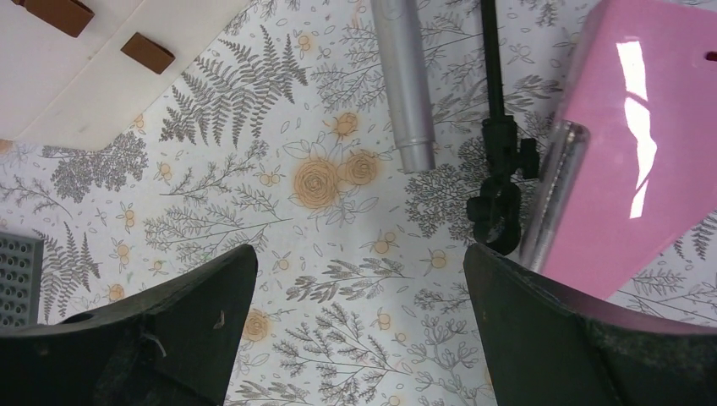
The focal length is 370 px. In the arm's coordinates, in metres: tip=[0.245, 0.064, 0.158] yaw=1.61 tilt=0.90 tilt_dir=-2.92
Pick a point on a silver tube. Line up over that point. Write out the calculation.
Silver tube: at (403, 85)
Spot straight below the gripper: (404, 230)
Gap right in the picture ≈ 0.004 m
Gap up in the picture ≈ 0.108 m
Picture right, in the arm's axes = (cos(yaw), sin(yaw)) = (cos(1.61), sin(1.61)) = (-0.039, 0.999)
Picture up, in the arm's axes = (-sin(yaw), cos(yaw)) = (-0.999, -0.039)
Move = gap right * picture right + gap up * picture up = 0.004 * (-0.039, 0.999) + 0.108 * (-0.999, -0.039) = (-0.108, 0.000) m
New position = tip + move = (0.245, 0.064) + (-0.108, 0.000) = (0.137, 0.064) m
Distance to move = sqrt((-0.108)^2 + 0.000^2) = 0.108 m
Already lined up (within 0.02 m)? 0.108 >= 0.02, so no
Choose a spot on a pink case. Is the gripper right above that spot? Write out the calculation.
Pink case: at (630, 144)
Spot straight below the gripper: (404, 230)
Gap right in the picture ≈ 0.130 m
Gap up in the picture ≈ 0.050 m
Picture right, in the arm's axes = (cos(yaw), sin(yaw)) = (cos(1.61), sin(1.61)) = (-0.039, 0.999)
Picture up, in the arm's axes = (-sin(yaw), cos(yaw)) = (-0.999, -0.039)
Move = gap right * picture right + gap up * picture up = 0.130 * (-0.039, 0.999) + 0.050 * (-0.999, -0.039) = (-0.055, 0.128) m
New position = tip + move = (0.245, 0.064) + (-0.055, 0.128) = (0.190, 0.192) m
Distance to move = sqrt((-0.055)^2 + 0.128^2) = 0.139 m
Lined up (within 0.02 m)? 0.139 >= 0.02, so no
